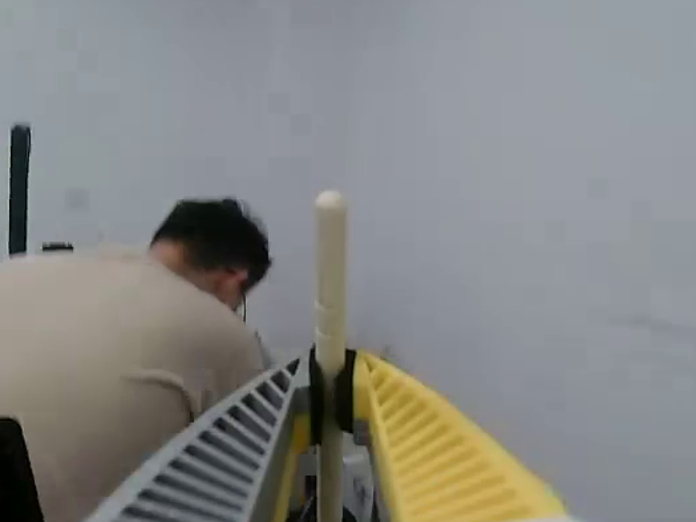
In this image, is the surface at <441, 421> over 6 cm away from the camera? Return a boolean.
true

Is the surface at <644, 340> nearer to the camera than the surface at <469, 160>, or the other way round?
the surface at <644, 340>

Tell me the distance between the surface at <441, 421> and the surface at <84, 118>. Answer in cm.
about 174.6 cm

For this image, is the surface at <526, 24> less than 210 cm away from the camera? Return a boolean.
true

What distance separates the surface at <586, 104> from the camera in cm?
about 87.3 cm

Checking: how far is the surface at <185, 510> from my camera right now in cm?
about 8.5 cm

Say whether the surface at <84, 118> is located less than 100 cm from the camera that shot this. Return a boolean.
false

